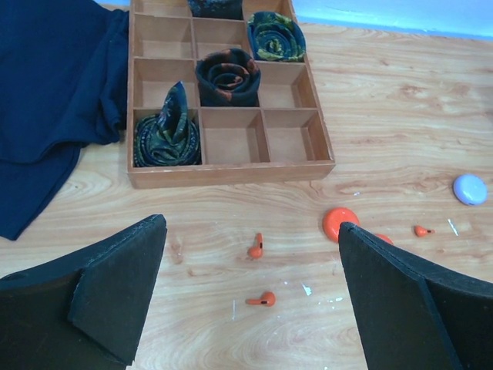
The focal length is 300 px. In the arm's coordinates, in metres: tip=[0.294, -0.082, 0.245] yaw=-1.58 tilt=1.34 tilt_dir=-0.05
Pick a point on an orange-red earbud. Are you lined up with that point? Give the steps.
Orange-red earbud: at (267, 300)
Going straight down, the gripper lands at: (217, 289)
Gap right in the picture ≈ 0.057 m
Gap up in the picture ≈ -0.011 m
Picture right, in the arm's axes = (cos(yaw), sin(yaw)) = (cos(-1.58), sin(-1.58)) = (-0.009, -1.000)
Picture up, in the arm's axes = (-sin(yaw), cos(yaw)) = (1.000, -0.009)
Move = gap right × picture right + gap up × picture up = 0.057 × (-0.009, -1.000) + (-0.011) × (1.000, -0.009) = (-0.012, -0.057) m
Goal = tip + move = (0.294, -0.082) + (-0.012, -0.057) = (0.282, -0.139) m
Distance to move = √((-0.012)² + (-0.057)²) = 0.058 m
Lined up (within 0.02 m)? 0.058 ≥ 0.02, so no
